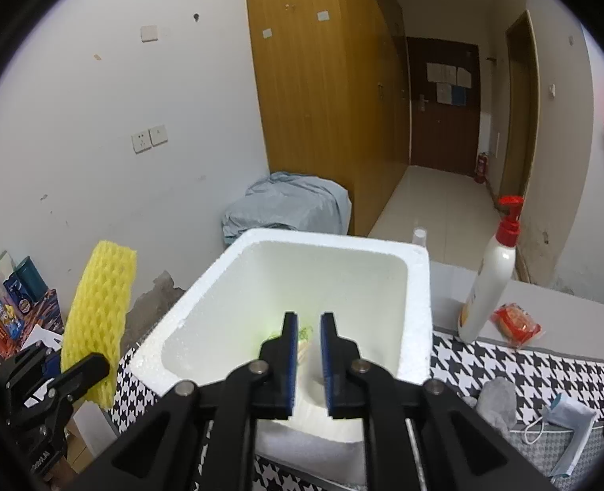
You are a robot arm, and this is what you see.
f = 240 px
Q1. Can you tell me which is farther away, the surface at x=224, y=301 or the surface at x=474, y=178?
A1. That would be the surface at x=474, y=178.

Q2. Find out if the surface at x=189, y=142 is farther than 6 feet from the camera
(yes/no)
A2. No.

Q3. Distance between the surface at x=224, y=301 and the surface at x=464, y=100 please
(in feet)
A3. About 12.3 feet.

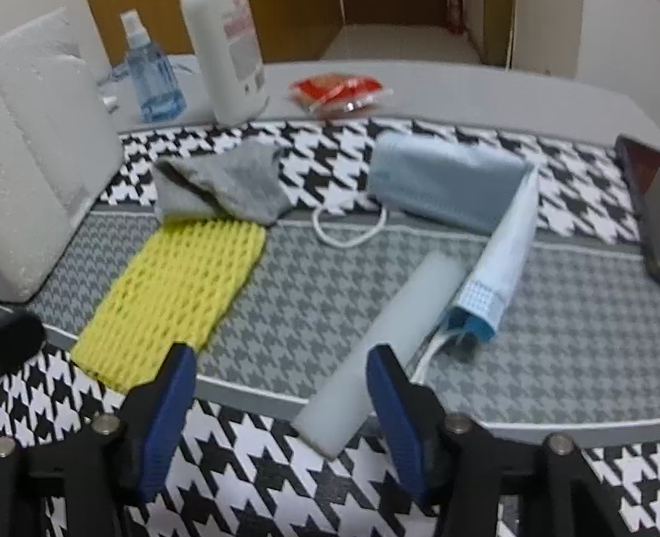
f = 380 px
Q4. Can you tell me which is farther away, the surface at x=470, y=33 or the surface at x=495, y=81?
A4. That would be the surface at x=470, y=33.

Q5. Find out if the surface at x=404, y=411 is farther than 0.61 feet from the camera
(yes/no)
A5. No.

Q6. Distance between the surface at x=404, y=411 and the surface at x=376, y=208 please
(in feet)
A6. About 0.5 feet.

